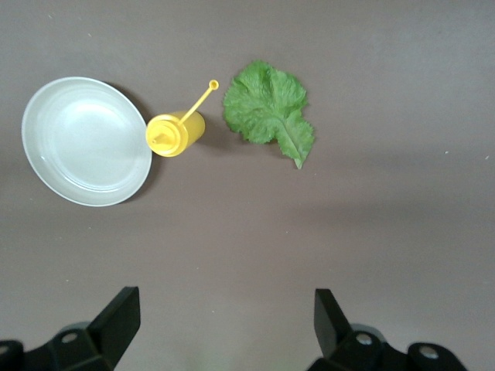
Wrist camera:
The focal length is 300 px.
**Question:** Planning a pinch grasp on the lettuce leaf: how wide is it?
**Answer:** about 14.1 cm

